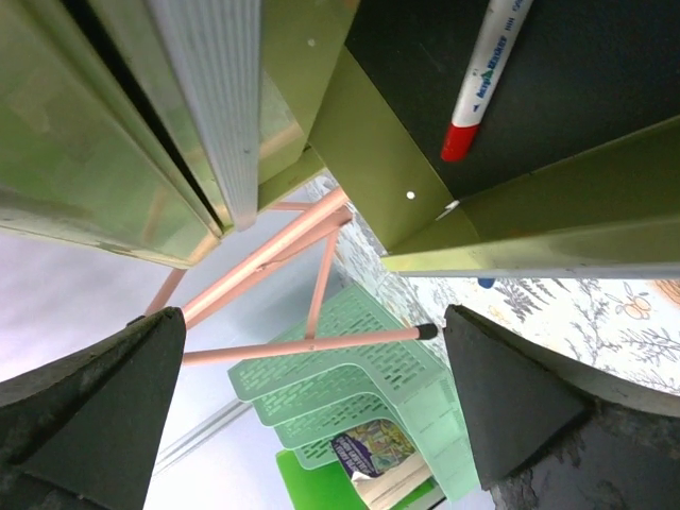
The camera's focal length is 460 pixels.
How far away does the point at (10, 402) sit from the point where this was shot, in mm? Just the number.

68

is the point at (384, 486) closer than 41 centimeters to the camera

No.

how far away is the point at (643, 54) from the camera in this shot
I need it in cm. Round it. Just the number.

14

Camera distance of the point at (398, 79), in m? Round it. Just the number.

0.25

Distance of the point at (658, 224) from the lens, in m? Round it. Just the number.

0.09

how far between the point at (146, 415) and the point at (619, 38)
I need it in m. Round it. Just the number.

0.17

